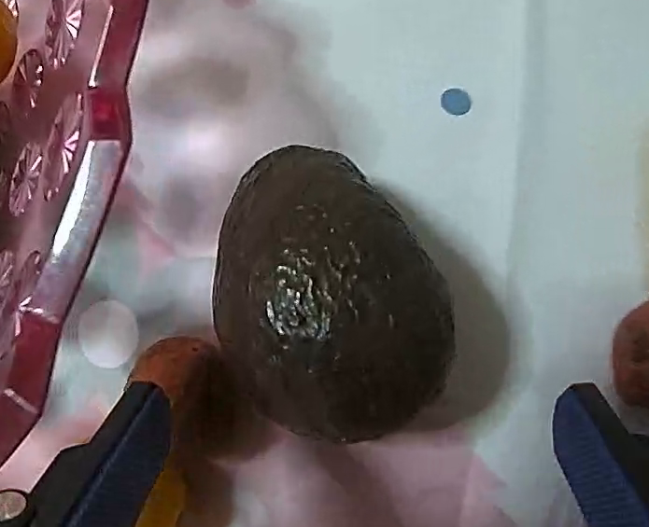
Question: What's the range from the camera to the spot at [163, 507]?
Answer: roughly 0.140 m

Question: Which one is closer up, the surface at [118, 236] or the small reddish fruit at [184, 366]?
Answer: the small reddish fruit at [184, 366]

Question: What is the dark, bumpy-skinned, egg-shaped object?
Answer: An avocado

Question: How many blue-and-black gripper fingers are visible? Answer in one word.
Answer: Two

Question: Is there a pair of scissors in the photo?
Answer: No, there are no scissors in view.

